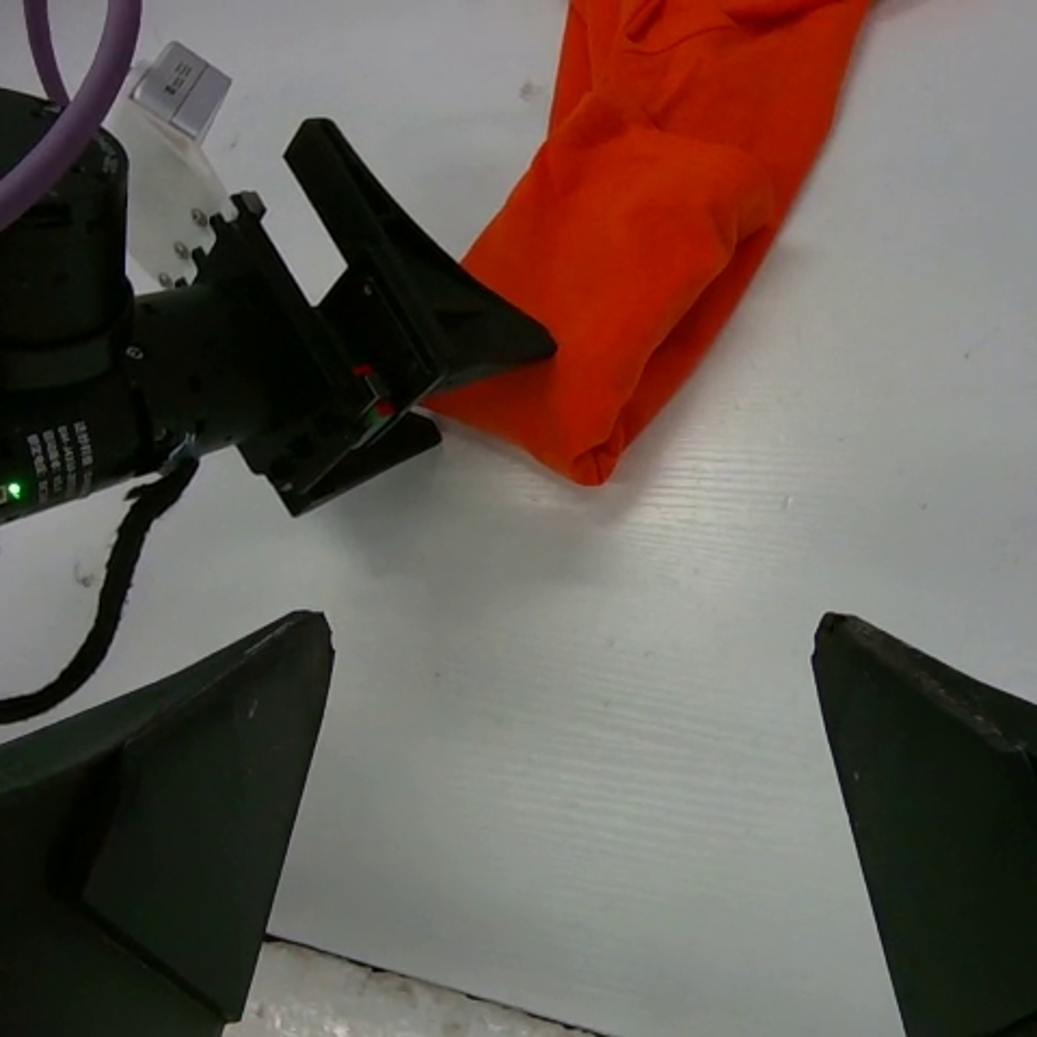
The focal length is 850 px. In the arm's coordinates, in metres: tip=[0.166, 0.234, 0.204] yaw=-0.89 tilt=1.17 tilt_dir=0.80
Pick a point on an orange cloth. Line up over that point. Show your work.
Orange cloth: at (692, 113)
Going straight down, the gripper lands at: (714, 716)
Error right in the picture ≈ 0.006 m (measured in the arm's xy plane; from this camera angle, the point appears left of the landing spot)
Error up in the picture ≈ 0.278 m
Picture right, in the arm's axes = (cos(yaw), sin(yaw)) = (cos(-0.89), sin(-0.89)) = (0.629, -0.777)
Picture up, in the arm's axes = (-sin(yaw), cos(yaw)) = (0.777, 0.629)
Move = error right × picture right + error up × picture up = 0.006 × (0.629, -0.777) + 0.278 × (0.777, 0.629) = (0.220, 0.170) m
Goal = tip + move = (0.166, 0.234) + (0.220, 0.170) = (0.386, 0.404) m
Length of the move = √(0.220² + 0.170²) = 0.278 m
Lined up before the move (within 0.02 m)? 0.278 ≥ 0.02, so no
